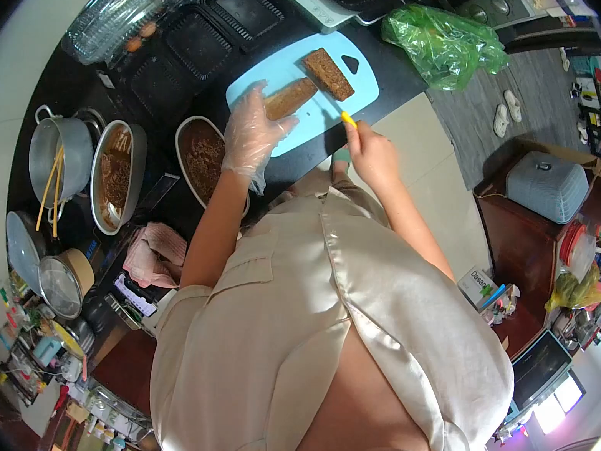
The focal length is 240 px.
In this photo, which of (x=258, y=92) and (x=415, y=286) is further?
(x=258, y=92)

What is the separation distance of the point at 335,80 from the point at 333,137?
0.121 m

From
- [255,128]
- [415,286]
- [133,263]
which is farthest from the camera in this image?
[133,263]

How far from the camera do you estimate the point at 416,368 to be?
0.149 m

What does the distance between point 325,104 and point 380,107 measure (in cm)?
11.4

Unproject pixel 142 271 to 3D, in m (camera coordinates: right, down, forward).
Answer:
(-0.374, 0.106, 0.463)

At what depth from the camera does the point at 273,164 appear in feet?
1.536

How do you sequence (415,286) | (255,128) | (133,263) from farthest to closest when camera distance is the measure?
(133,263) → (255,128) → (415,286)

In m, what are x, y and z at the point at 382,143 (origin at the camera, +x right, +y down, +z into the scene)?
(0.130, -0.131, 0.344)

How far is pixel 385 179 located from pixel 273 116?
0.710 ft

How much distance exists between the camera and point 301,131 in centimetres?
44.3

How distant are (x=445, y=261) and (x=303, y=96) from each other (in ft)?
1.269

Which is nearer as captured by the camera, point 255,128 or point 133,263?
point 255,128

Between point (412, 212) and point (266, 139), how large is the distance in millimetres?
261

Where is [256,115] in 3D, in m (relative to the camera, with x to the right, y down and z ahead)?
(-0.070, -0.172, 0.339)

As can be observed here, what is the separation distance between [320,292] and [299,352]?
5.9cm

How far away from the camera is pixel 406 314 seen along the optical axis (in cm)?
18.4

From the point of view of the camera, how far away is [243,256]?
23.1 centimetres

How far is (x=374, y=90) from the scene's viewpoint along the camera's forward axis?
40.7 cm

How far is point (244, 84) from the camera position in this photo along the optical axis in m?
0.399

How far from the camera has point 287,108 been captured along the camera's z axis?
1.255 ft

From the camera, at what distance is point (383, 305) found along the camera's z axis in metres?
0.198
